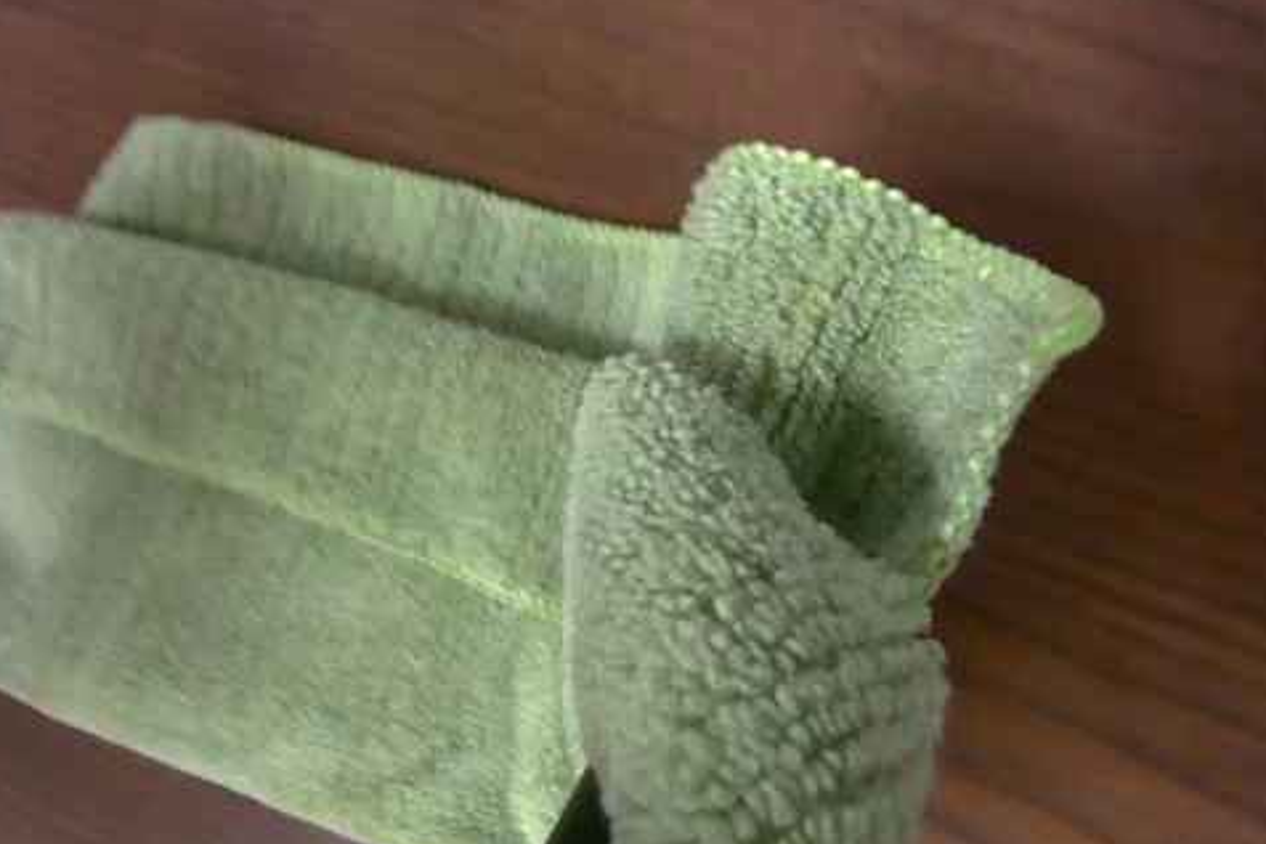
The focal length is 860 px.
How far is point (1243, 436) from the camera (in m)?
0.169
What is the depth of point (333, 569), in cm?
18.7
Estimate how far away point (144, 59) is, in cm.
22.0
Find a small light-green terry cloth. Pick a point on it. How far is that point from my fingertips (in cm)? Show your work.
Where the fingertips would meet: pixel (681, 773), depth ≈ 9.5 cm
Small light-green terry cloth: pixel (468, 492), depth ≈ 18.1 cm
Forward = object depth - fingertip depth = 18.1 - 9.5 = 8.6 cm
Right of the fingertips ≈ -4.5 cm
Down from the fingertips ≈ -2.8 cm
Total distance = √(forward² + right² + down²) = √(8.6² + (-4.5)² + (-2.8)²) = 10.1 cm
